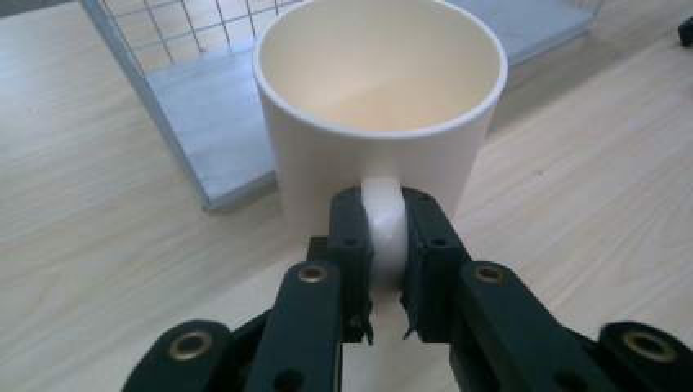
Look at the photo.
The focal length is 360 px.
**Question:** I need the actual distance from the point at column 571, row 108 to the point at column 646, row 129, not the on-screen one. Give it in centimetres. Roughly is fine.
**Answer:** About 6 centimetres.

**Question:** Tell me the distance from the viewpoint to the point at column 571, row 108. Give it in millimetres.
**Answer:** About 289 millimetres.

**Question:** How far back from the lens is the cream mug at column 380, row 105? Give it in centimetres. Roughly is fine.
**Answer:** About 19 centimetres.

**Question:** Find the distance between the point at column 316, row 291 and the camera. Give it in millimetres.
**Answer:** About 67 millimetres.

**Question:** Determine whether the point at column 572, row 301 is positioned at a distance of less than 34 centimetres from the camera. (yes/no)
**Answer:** Yes.

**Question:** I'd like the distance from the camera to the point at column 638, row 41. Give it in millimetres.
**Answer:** About 345 millimetres.

